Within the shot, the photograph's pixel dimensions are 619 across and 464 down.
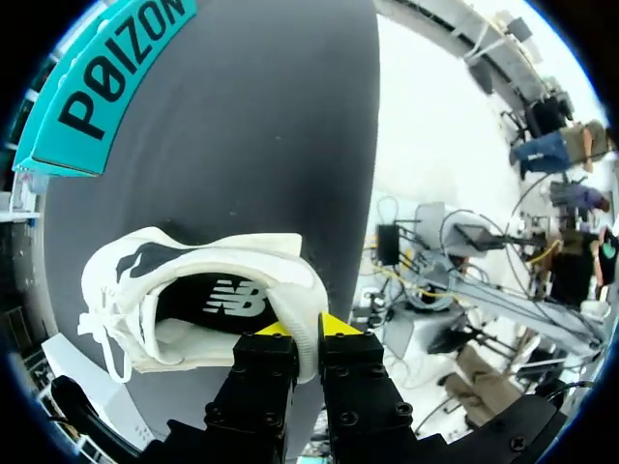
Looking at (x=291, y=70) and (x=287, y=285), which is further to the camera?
(x=291, y=70)

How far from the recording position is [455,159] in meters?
1.099

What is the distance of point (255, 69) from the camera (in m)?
0.206

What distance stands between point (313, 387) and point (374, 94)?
17.47 inches

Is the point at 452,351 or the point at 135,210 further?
the point at 452,351

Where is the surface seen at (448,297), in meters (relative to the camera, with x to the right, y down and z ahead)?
(0.651, 0.283, 0.774)

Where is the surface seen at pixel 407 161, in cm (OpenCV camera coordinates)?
(56.8, -43.8, 103.7)

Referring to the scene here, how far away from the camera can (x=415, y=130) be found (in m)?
1.041

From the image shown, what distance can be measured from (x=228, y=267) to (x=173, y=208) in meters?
0.165

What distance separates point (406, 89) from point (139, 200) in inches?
61.28

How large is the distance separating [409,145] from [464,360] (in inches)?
68.31

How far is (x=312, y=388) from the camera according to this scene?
249mm

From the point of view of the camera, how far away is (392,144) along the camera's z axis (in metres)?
1.019

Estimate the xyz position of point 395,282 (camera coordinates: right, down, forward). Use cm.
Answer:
(42.6, 22.9, 94.5)

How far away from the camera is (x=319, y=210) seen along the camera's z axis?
0.233 metres

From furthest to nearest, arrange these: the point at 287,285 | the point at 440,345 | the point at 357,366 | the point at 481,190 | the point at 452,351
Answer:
1. the point at 481,190
2. the point at 440,345
3. the point at 452,351
4. the point at 287,285
5. the point at 357,366

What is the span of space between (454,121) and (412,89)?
0.418 meters

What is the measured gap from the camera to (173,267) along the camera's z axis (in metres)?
0.099

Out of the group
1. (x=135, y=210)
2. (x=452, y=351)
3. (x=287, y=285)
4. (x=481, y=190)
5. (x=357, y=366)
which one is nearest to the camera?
(x=357, y=366)

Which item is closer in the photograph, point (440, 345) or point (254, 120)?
point (254, 120)

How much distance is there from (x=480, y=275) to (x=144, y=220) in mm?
1304

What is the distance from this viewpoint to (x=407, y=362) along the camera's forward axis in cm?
113.7

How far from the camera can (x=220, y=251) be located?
0.110 meters
